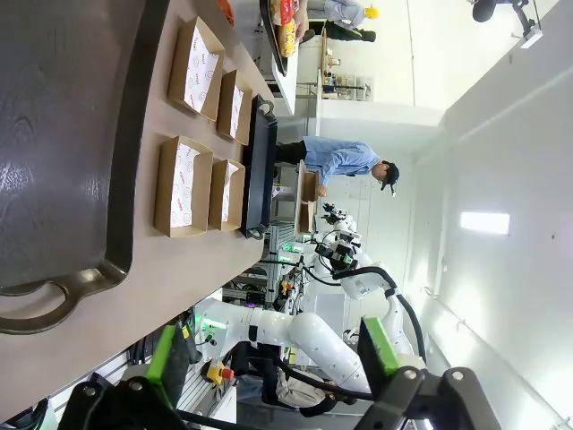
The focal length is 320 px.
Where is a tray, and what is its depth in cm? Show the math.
Location: (265, 123)
Opposite edges: (252, 237), (264, 99)
Span in pixels = √((264 − 252)² + (237 − 99)²) = 139 px
True span ≈ 40.6 cm
Distance = focal length × true span ÷ span in pixels = 320 × 40.6 ÷ 139 = 93.5 cm
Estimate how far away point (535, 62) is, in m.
1.71
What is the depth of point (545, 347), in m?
1.54
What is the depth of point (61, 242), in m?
0.27
